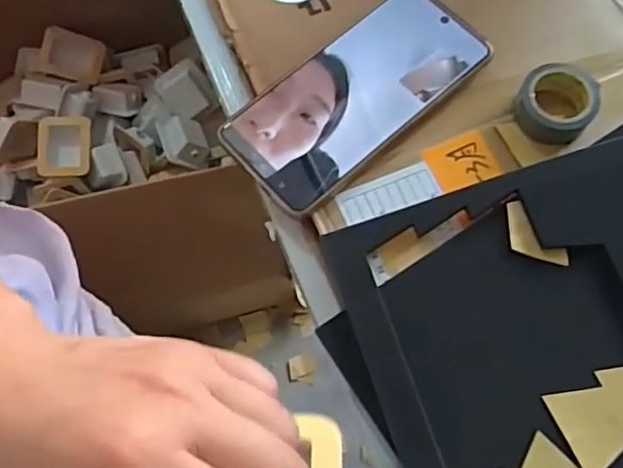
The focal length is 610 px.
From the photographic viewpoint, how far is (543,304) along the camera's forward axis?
0.326m

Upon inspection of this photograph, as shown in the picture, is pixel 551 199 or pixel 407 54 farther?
pixel 407 54

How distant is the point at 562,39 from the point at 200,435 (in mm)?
346

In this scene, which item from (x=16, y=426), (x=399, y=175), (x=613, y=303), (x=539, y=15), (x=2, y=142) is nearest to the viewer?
(x=16, y=426)

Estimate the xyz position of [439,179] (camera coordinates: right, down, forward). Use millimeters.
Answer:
(76, -33, 362)

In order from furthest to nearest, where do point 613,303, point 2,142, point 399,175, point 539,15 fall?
point 2,142
point 539,15
point 399,175
point 613,303

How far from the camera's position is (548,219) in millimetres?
337

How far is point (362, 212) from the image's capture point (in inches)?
14.04

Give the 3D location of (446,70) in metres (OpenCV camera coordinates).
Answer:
(0.082, -0.100, 0.371)

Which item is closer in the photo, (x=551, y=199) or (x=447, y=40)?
(x=551, y=199)

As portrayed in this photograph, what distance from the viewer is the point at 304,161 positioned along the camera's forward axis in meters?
0.354

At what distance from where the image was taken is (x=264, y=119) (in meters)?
0.362

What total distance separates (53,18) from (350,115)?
60.0cm

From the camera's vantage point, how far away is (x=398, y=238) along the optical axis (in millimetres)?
340

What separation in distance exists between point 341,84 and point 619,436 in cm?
24.7

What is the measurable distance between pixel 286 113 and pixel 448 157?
0.101 metres

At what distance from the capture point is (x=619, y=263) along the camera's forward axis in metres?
0.328

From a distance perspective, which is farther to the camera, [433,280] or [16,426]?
[433,280]

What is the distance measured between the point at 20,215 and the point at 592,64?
1.271 feet

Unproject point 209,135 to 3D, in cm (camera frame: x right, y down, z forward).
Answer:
(-14.2, -13.8, 84.6)

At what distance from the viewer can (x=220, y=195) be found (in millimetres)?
549

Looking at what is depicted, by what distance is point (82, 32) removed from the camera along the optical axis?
0.822 metres

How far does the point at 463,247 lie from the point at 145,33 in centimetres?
65.8
